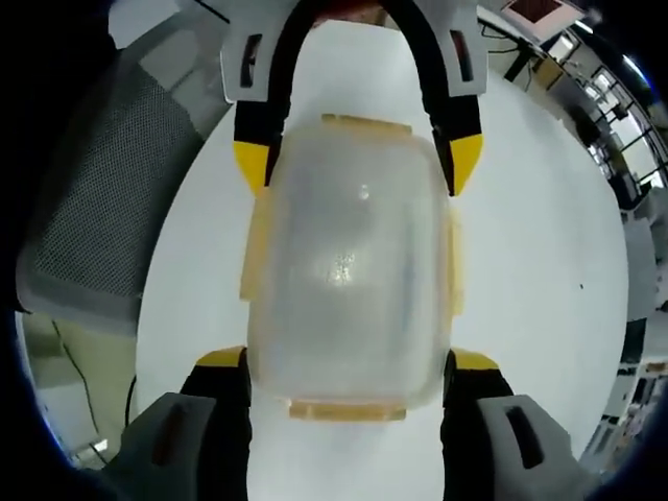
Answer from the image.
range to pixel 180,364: 15.1cm
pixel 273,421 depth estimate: 14.8cm
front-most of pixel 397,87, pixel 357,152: pixel 357,152
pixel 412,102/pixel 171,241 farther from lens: pixel 412,102
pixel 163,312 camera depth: 16.0cm
